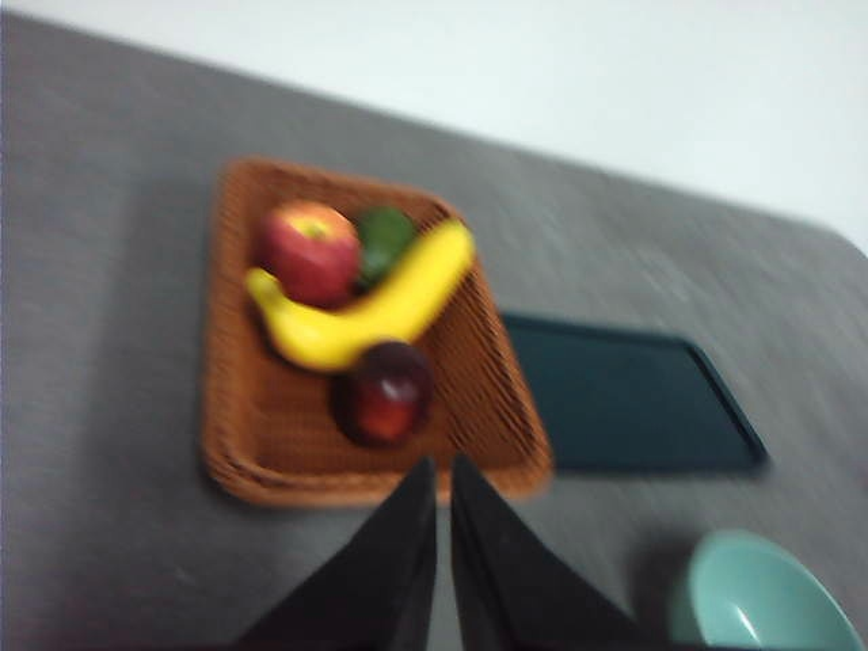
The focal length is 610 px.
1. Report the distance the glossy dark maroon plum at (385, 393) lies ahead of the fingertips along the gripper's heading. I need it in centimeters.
The glossy dark maroon plum at (385, 393) is 21.1 cm ahead.
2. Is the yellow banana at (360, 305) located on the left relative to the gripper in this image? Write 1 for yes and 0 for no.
1
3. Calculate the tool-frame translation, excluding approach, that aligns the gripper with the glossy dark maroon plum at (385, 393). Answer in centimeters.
The sideways and vertical offset from the gripper's axis to the glossy dark maroon plum at (385, 393) is 3.4 cm to the left and 8.9 cm down.
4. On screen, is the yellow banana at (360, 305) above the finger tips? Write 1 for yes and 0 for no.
1.
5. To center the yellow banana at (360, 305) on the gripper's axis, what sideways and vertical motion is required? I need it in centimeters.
To center the yellow banana at (360, 305) on the tool axis, the gripper moves 5.8 cm to the left and 6.2 cm down.
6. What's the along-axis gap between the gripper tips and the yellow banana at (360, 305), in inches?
Approx. 11.4 in.
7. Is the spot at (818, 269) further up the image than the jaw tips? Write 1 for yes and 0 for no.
1.
